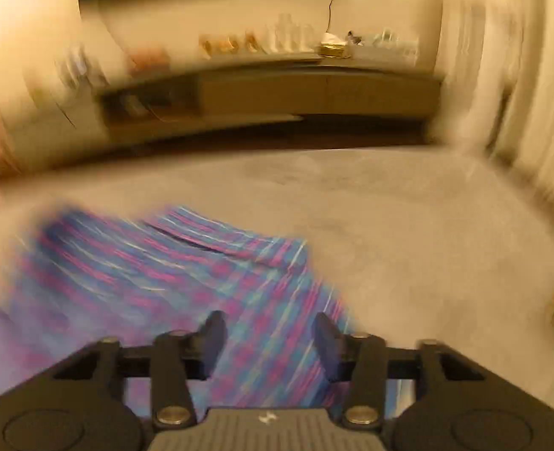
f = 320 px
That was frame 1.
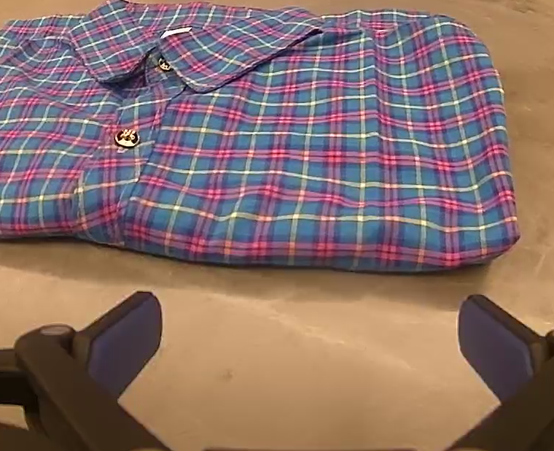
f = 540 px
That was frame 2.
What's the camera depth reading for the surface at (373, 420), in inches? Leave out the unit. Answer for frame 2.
6.9
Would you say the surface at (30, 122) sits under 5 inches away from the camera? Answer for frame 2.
No.
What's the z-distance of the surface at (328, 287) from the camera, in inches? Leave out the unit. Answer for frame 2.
8.5
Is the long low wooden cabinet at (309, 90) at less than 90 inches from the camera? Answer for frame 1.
Yes.
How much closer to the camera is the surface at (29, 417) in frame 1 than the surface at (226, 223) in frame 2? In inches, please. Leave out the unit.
7.0
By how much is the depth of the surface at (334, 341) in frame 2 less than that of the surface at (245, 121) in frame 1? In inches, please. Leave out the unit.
44.3
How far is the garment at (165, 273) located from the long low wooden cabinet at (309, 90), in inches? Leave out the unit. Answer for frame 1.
47.9
